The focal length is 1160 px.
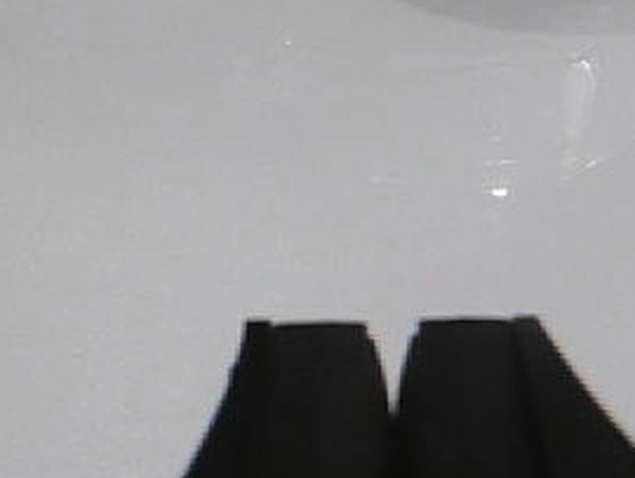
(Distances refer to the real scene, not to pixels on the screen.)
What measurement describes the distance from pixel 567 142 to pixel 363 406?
0.360m

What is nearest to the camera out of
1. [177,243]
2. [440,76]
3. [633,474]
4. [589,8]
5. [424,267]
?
[633,474]

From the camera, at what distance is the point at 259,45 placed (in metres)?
0.534

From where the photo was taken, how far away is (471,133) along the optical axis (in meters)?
0.457

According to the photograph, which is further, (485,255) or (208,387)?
(485,255)

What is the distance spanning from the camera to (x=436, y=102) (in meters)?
0.479

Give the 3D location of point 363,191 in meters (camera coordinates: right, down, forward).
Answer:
(0.017, -0.017, 0.431)

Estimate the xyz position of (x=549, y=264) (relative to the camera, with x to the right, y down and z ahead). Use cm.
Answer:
(7.7, 0.9, 38.7)

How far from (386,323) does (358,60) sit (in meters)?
0.179

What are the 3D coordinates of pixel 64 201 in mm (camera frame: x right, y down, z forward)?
(-95, -15, 446)

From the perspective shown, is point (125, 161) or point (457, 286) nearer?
point (457, 286)

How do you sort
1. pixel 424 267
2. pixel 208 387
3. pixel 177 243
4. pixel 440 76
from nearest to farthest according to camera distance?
pixel 208 387, pixel 424 267, pixel 177 243, pixel 440 76

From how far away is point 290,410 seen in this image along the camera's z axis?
0.100m

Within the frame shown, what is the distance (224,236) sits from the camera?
419 mm

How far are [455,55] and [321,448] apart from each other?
43.0cm

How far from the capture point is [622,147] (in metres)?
0.439

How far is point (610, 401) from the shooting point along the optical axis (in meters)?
0.339

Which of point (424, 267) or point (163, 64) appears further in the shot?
point (163, 64)

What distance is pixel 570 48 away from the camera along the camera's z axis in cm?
50.7

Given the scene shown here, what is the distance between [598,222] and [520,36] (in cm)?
14.5

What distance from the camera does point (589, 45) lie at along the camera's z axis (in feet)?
1.665

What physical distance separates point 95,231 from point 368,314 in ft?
0.374

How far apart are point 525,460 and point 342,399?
0.055 feet
